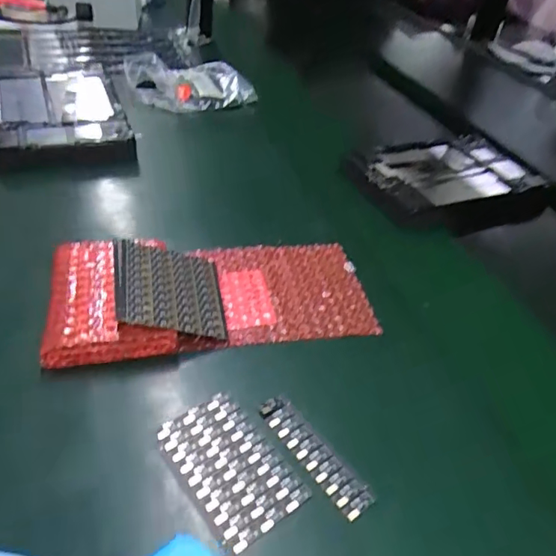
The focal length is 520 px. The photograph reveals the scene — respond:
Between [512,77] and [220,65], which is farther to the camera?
[512,77]

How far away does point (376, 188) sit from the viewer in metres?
0.614

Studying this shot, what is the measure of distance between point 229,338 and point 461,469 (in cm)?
57.3

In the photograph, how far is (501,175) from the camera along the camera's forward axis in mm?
692

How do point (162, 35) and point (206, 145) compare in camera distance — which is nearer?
point (206, 145)

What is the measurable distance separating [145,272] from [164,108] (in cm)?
36.2

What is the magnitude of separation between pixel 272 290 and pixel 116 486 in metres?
0.207

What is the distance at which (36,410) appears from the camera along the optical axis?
14.83 inches

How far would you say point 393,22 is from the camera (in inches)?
75.20

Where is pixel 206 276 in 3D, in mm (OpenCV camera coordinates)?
(-68, -2, 498)

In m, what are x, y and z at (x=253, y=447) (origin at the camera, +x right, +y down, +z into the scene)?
(-0.017, 0.115, 0.365)

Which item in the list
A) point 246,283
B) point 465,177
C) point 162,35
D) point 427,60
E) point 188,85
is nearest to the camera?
point 246,283

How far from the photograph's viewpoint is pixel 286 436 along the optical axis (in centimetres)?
37.4

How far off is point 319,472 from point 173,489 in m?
0.095

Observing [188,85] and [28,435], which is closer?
[28,435]

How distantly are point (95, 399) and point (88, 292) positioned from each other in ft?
0.290

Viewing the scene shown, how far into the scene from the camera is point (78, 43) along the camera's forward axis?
92.5 cm

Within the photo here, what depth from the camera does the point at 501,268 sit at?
0.706m

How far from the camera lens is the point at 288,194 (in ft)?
3.391

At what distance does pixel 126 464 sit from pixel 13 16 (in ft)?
3.169

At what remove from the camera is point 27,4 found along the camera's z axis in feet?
3.295

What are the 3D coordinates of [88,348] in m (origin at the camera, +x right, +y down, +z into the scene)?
(-0.140, 0.052, 0.393)

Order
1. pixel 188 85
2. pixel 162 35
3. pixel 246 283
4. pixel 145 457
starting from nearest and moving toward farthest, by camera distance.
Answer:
1. pixel 145 457
2. pixel 246 283
3. pixel 188 85
4. pixel 162 35
